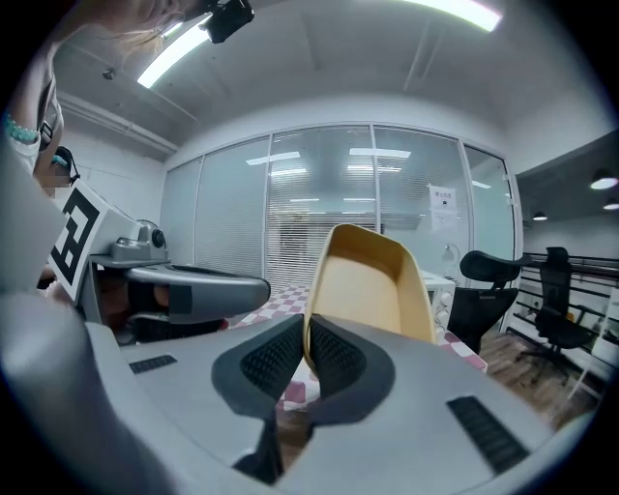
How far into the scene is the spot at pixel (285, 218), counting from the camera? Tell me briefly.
About 1.37 m from the camera.
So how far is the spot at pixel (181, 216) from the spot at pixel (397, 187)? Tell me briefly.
Around 2.70 m, point to point.
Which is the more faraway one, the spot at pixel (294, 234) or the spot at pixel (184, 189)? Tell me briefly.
The spot at pixel (184, 189) is further.
